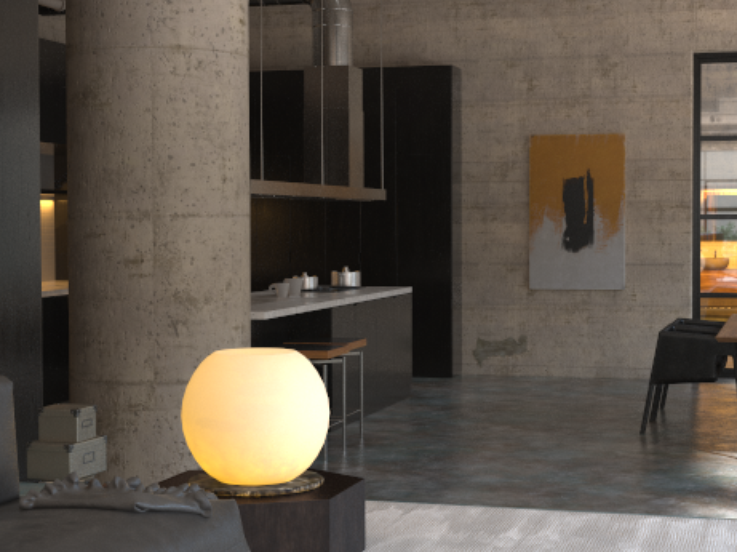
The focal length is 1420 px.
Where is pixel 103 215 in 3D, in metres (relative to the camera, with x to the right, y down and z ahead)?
(-1.51, -0.35, 8.13)

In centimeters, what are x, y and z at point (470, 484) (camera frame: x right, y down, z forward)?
(59, 120, 817)

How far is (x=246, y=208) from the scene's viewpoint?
8507mm

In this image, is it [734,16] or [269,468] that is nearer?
[269,468]

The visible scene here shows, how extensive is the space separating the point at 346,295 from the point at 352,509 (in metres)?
6.53

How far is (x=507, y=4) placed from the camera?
13.8 m

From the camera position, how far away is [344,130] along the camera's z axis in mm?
11493

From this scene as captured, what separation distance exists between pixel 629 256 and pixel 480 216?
1513mm

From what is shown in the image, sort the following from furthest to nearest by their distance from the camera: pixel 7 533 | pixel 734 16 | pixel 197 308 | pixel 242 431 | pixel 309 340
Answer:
pixel 734 16
pixel 309 340
pixel 197 308
pixel 242 431
pixel 7 533

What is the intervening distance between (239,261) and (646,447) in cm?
309

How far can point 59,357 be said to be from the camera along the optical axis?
1199cm

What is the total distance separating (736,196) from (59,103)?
6.33 meters

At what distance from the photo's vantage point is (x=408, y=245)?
13.8m

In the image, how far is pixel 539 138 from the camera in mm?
13741

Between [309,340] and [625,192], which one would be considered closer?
[309,340]

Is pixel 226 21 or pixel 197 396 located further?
pixel 226 21

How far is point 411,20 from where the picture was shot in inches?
555

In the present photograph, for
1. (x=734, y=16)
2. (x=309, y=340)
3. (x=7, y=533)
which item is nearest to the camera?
(x=7, y=533)

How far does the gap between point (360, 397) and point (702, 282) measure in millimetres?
4990

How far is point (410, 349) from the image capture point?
1221 centimetres

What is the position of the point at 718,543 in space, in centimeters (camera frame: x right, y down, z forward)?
(115, 88, 462)

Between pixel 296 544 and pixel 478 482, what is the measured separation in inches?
163

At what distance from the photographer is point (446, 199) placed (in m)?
13.7
